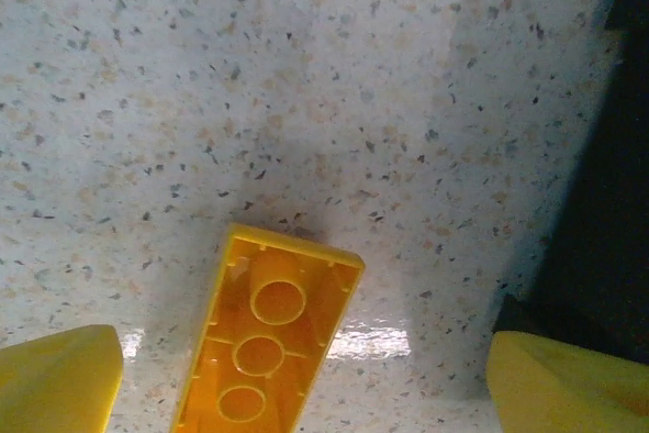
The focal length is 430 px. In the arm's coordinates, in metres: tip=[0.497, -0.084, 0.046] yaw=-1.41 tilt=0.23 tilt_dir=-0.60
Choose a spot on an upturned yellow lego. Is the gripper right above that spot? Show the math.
Upturned yellow lego: at (265, 344)
Going straight down, the gripper lands at: (297, 326)
Gap right in the picture ≈ -0.008 m
Gap up in the picture ≈ -0.007 m
Picture right, in the arm's axes = (cos(yaw), sin(yaw)) = (cos(-1.41), sin(-1.41)) = (0.160, -0.987)
Picture up, in the arm's axes = (-sin(yaw), cos(yaw)) = (0.987, 0.160)
Move = gap right × picture right + gap up × picture up = -0.008 × (0.160, -0.987) + (-0.007) × (0.987, 0.160) = (-0.008, 0.007) m
Target = tip + move = (0.497, -0.084) + (-0.008, 0.007) = (0.489, -0.077) m
Length of the move = √((-0.008)² + 0.007²) = 0.011 m
Lined up (within 0.02 m)? 0.011 < 0.02, so yes
